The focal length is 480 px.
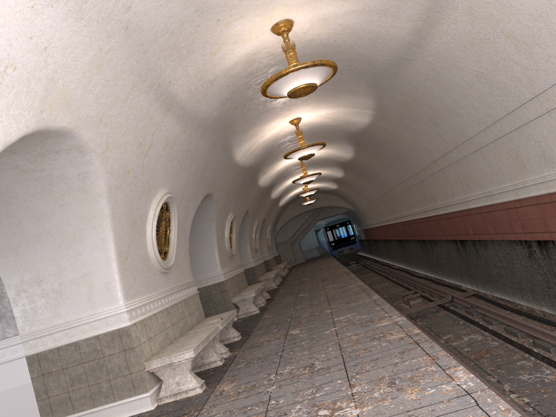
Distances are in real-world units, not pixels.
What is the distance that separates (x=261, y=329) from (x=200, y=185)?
2916 mm

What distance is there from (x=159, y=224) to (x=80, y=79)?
10.9 feet

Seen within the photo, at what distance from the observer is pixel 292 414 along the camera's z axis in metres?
3.90

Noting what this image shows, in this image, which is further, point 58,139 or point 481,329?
point 481,329

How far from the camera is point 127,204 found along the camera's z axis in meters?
5.90

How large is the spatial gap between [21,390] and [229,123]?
5.12 m

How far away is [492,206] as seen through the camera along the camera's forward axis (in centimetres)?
875

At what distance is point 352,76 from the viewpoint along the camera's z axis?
844 centimetres

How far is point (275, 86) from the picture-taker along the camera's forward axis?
231 inches

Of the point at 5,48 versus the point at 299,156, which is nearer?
the point at 5,48

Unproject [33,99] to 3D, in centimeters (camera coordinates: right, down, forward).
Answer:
(-185, -82, 364)

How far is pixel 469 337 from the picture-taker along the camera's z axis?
8449 mm

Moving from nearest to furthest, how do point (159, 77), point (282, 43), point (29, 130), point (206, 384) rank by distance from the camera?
point (29, 130) < point (159, 77) < point (206, 384) < point (282, 43)

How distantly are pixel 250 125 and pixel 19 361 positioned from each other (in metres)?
5.78

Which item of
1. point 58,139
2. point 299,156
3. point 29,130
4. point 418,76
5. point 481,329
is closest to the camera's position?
point 29,130

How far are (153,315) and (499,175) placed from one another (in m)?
5.88

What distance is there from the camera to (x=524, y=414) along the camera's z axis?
4.45m

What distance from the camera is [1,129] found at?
3.40 m

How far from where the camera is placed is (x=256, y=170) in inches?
535

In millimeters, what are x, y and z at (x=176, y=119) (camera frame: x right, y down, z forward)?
(-1369, -1193, 6473)

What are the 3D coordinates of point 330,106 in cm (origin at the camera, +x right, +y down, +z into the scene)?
(113, -219, 1036)

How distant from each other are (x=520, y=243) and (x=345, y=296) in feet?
11.3
